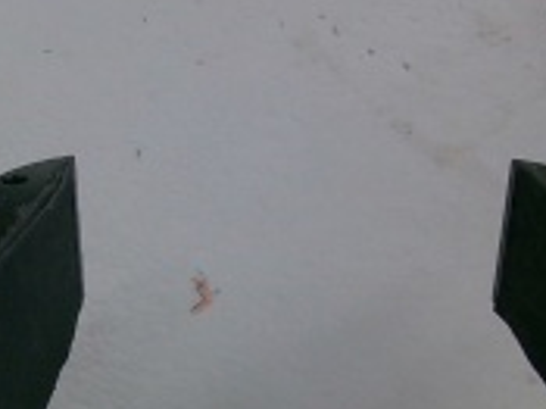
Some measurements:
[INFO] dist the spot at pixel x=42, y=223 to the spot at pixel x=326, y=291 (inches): 4.5
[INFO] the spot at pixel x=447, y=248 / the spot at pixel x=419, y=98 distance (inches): 2.5
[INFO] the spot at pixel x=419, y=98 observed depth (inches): 9.5
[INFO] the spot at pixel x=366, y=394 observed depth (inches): 6.8
